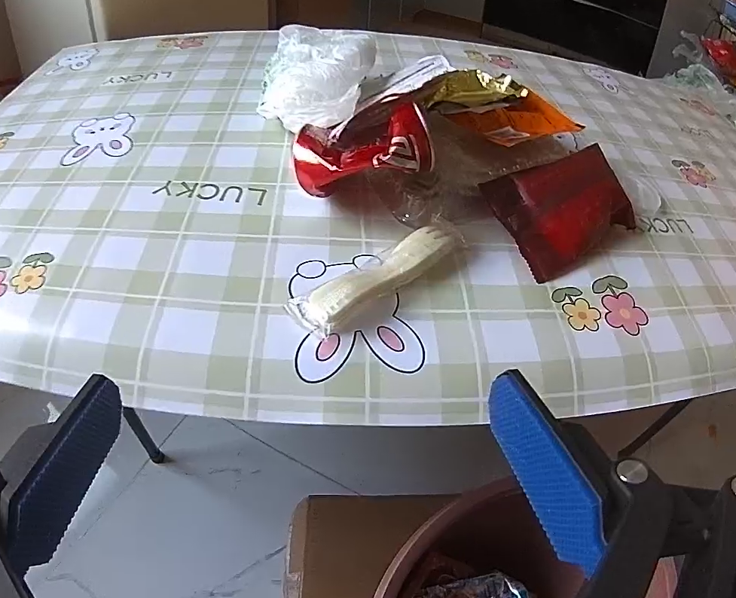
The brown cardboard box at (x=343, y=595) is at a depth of 47.4 centimetres.
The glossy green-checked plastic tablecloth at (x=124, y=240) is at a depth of 30.1 centimetres.
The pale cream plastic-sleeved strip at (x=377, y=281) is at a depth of 28.5 centimetres.
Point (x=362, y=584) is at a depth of 48.4 centimetres.
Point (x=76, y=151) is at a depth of 36.9 centimetres.
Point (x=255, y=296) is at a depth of 28.3 centimetres.
